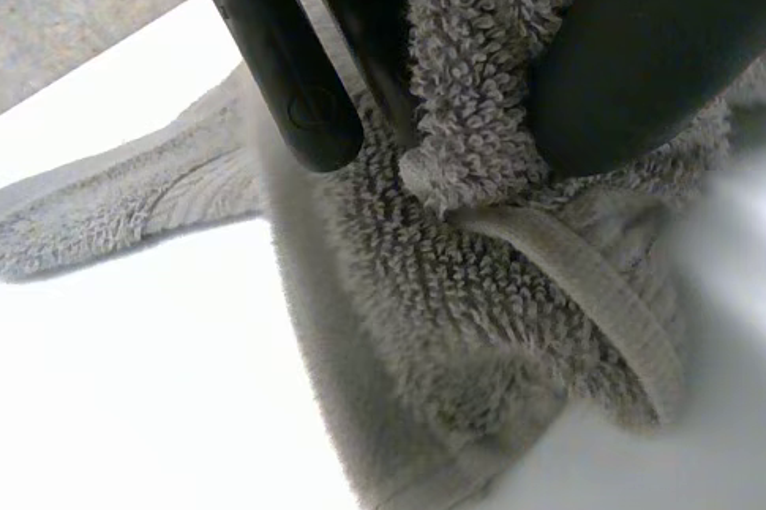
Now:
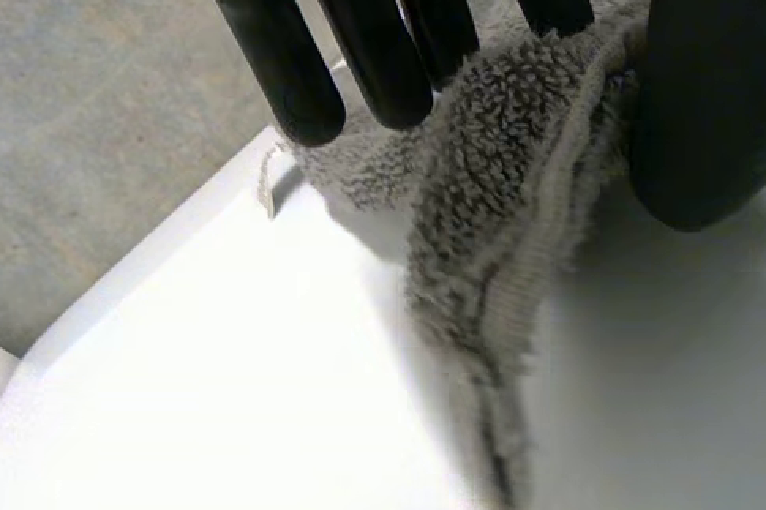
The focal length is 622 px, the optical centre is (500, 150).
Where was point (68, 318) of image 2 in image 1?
out of view
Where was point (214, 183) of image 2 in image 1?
[88, 69]
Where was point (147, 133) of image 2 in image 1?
[22, 6]
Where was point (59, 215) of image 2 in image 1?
out of view
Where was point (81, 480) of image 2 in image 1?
out of view
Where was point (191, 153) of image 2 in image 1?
[69, 35]
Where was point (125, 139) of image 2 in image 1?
out of view
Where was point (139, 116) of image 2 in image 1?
out of view
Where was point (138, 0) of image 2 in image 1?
out of view
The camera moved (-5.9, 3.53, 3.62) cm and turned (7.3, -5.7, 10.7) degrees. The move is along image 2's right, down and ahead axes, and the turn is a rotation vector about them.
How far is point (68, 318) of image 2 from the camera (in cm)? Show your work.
In image 1: out of view, so can't triangulate
Estimated depth ≈ 51.3 cm
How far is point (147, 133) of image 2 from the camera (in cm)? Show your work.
In image 1: (22, 6)
Lens distortion: small
Without the rotation = (22, 6) rotated by (-7.3, 5.7, -10.7) degrees = (109, 172)
Shift in y = 172 - 133 = 39 px
Pixels from centre = 172 - 150 = 22 px
Depth = (focal length * move down - pixels from centre * move ahead) / shift = (622 * 3.53 - 22 * 3.62) / 39 = (2195.66 - 79.64) / 39 = 2116.02 / 39 = 54.3 cm
